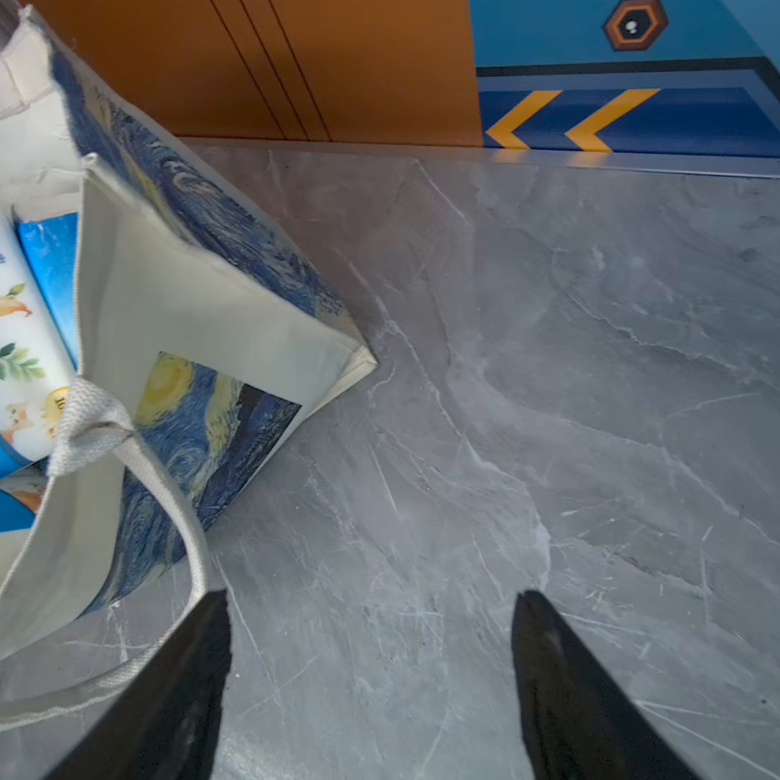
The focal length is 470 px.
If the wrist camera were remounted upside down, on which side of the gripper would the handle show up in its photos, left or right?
Right
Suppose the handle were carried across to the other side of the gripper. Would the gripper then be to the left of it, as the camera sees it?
Yes
